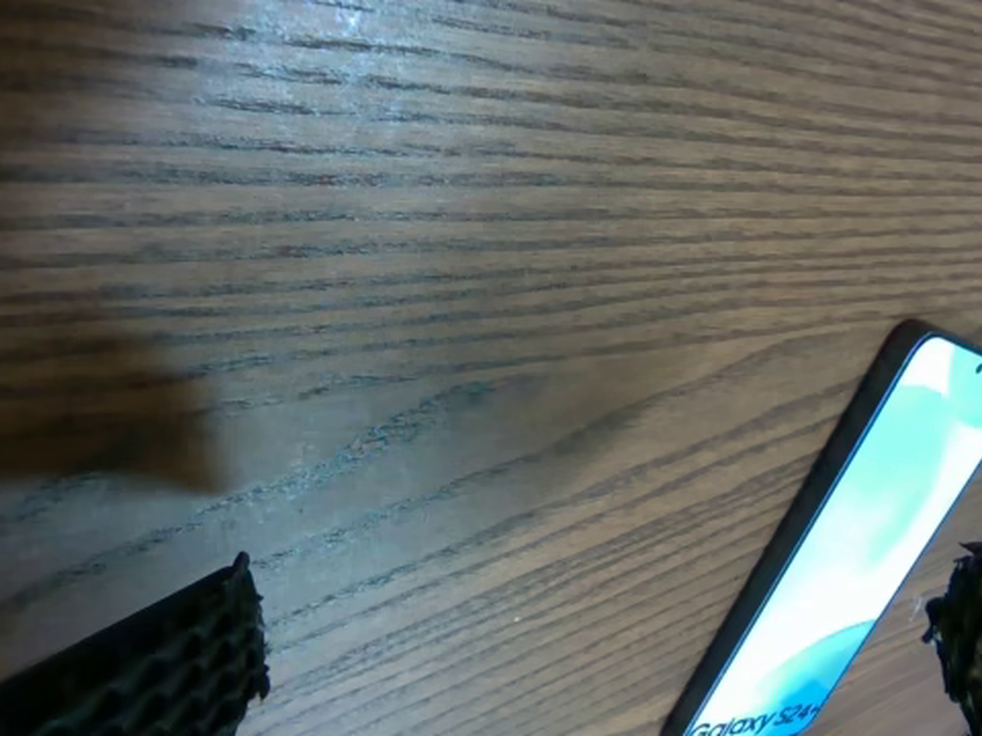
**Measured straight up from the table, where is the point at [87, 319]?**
It's 0 mm up.

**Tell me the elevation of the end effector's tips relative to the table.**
The drop is 41 mm.

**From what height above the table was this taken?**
The camera is at 99 mm.

